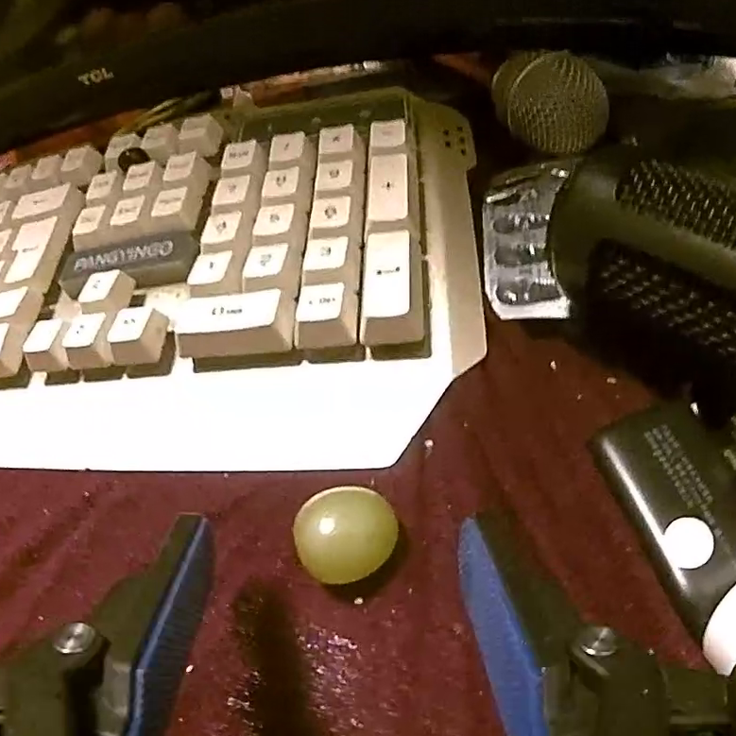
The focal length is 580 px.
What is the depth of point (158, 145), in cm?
21.8
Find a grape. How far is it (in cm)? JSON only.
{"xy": [343, 536], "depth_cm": 12.2}
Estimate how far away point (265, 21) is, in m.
0.208
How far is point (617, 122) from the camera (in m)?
0.204
